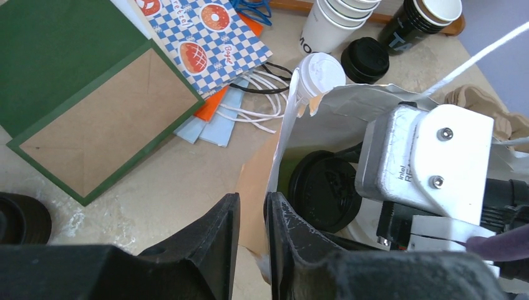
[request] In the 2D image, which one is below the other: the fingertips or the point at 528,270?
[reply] the point at 528,270
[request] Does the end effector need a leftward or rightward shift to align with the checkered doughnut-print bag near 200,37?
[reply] left
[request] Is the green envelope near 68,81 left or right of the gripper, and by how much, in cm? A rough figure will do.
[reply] left 26
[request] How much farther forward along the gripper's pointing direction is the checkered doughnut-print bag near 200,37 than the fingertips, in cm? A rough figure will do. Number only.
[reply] 32
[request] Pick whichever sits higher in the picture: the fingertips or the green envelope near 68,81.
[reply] the green envelope near 68,81
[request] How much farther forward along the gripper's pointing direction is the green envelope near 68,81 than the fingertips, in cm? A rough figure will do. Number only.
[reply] 22
